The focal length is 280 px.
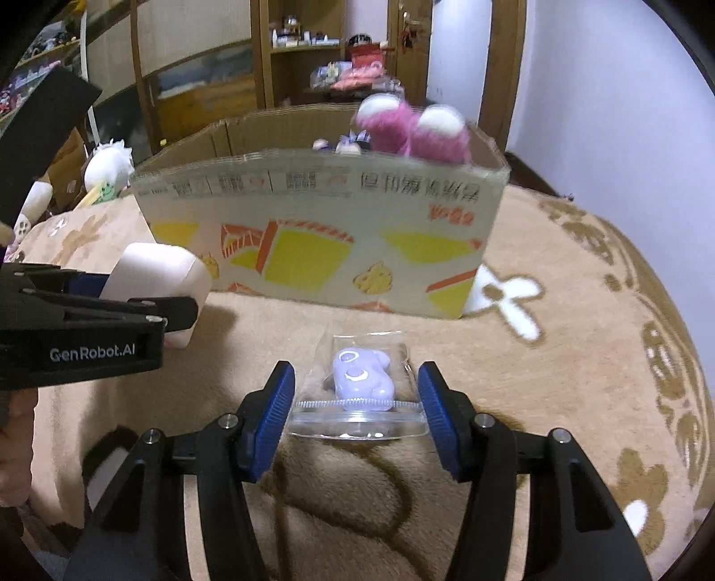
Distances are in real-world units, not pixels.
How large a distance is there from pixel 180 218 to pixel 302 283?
0.098 meters

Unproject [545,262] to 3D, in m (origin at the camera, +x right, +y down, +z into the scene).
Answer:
(0.184, -0.033, 0.221)

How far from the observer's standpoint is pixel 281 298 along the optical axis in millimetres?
201

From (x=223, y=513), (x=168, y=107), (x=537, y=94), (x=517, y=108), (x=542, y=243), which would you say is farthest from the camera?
(x=517, y=108)

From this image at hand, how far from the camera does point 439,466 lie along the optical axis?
12.1cm

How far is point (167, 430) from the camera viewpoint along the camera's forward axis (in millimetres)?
130

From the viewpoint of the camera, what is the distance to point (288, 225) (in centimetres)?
14.8

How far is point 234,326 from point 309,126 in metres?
0.193

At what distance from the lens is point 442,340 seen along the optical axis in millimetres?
176

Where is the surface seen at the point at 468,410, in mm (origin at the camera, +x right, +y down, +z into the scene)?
(36, 37, 79)

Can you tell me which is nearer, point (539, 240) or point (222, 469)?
point (222, 469)

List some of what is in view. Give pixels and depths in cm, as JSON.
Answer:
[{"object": "beige flower-pattern blanket", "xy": [581, 357], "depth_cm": 15.2}, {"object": "small purple toy", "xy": [362, 380], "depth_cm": 12.7}]

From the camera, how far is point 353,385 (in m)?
0.125

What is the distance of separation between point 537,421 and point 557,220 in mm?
279

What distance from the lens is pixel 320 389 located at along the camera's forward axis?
15.4 centimetres

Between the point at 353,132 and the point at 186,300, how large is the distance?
20.2 centimetres

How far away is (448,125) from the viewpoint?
3.70 inches

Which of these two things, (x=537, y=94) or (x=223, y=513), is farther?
(x=537, y=94)
